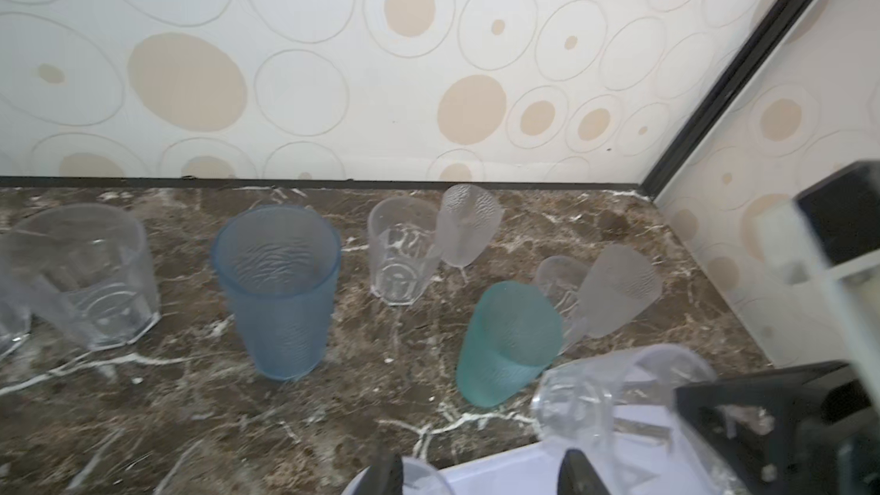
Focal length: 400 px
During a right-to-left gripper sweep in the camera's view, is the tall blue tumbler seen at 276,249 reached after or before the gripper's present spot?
after
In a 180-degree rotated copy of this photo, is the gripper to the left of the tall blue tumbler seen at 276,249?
yes
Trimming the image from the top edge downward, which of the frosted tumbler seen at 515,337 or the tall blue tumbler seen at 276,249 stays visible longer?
the frosted tumbler
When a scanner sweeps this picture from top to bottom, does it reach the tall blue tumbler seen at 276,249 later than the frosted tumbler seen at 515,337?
no
